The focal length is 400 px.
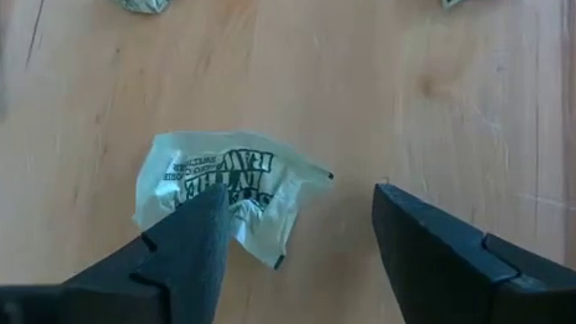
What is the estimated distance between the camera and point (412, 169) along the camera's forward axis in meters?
0.11

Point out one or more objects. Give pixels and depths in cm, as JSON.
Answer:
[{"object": "crumpled packet", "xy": [175, 184], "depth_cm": 11.1}]

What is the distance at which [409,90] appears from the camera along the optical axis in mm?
115

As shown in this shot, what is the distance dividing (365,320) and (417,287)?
27mm

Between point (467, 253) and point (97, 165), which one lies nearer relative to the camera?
point (467, 253)

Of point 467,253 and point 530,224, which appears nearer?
point 467,253

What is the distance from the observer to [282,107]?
0.389 feet

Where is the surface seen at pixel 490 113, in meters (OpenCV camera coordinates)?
(0.055, -0.013, 0.111)

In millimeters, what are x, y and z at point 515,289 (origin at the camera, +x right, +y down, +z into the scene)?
(33, 18, 61)

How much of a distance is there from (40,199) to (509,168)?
0.451 ft

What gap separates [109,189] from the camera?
4.80 inches

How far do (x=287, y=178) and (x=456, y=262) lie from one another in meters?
0.05

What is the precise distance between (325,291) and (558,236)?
0.198 ft

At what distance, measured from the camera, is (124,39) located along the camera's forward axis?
128mm

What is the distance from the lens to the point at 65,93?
5.04 inches

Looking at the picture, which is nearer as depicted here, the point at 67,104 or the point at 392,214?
the point at 392,214

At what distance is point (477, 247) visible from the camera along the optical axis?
7.4 centimetres

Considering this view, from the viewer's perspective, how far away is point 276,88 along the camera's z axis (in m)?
0.12
